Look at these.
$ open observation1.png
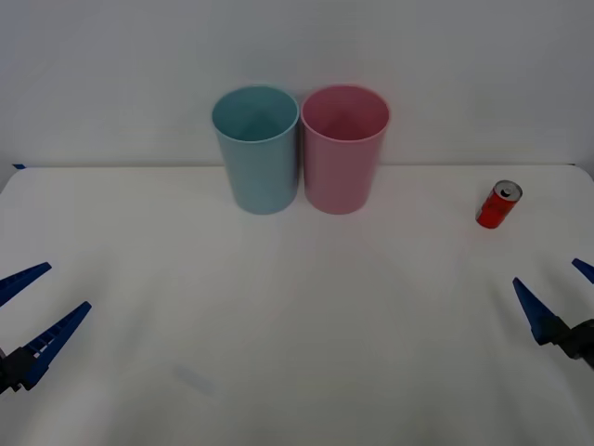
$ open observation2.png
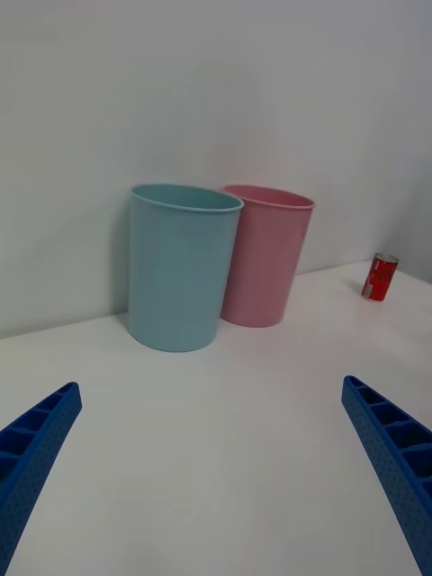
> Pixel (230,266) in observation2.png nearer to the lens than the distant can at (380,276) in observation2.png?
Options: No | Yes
Yes
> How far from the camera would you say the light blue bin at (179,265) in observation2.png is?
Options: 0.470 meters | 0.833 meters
0.470 meters
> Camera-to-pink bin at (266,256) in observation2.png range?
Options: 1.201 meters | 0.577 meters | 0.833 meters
0.577 meters
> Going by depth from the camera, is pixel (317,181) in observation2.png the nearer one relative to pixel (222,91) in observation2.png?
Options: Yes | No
No
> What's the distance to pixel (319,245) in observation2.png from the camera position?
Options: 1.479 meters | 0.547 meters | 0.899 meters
0.899 meters
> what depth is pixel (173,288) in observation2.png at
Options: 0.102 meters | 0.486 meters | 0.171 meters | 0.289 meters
0.486 meters
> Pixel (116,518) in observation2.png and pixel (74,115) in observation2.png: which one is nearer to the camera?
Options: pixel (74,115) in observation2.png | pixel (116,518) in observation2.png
pixel (116,518) in observation2.png
